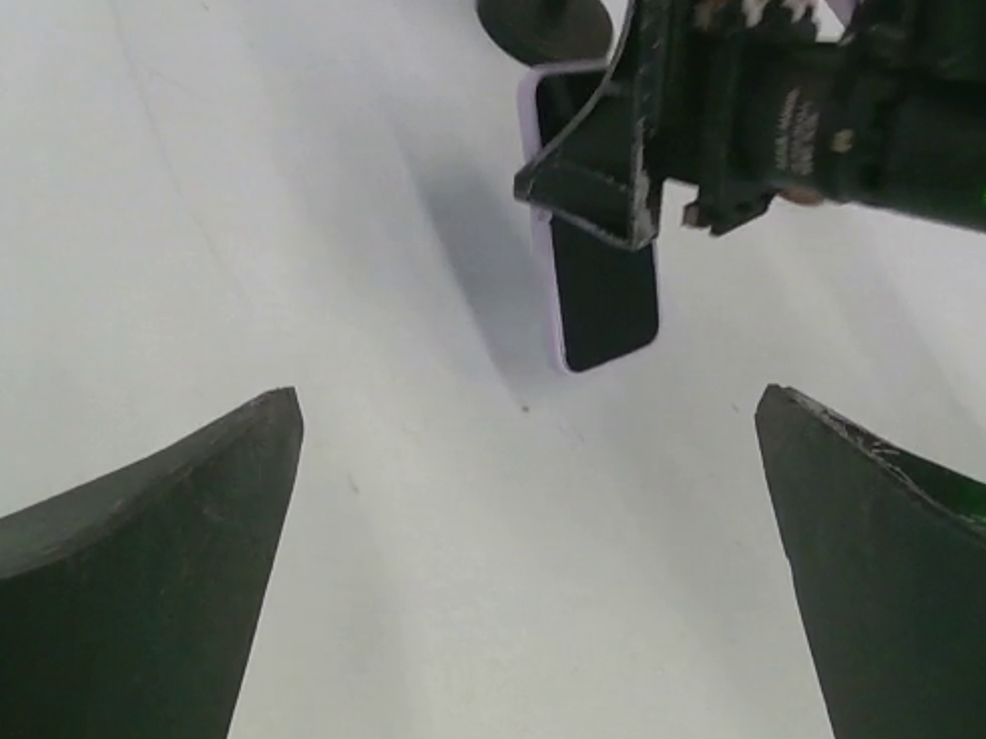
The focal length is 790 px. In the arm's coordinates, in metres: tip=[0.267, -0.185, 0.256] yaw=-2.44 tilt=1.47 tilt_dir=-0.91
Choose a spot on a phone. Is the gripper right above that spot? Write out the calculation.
Phone: at (603, 294)
Going straight down, the gripper lands at: (322, 623)
Error right in the image ≈ 0.101 m
Error up in the image ≈ 0.143 m
Image right, in the arm's axes = (cos(yaw), sin(yaw)) = (cos(-2.44), sin(-2.44)) = (-0.764, -0.645)
Image up, in the arm's axes = (-sin(yaw), cos(yaw)) = (0.645, -0.764)
Move = error right × image right + error up × image up = 0.101 × (-0.764, -0.645) + 0.143 × (0.645, -0.764) = (0.015, -0.174) m
Goal = tip + move = (0.267, -0.185) + (0.015, -0.174) = (0.282, -0.359) m
Length of the move = √(0.015² + (-0.174)²) = 0.175 m
Lined up (within 0.02 m)? 0.175 ≥ 0.02, so no
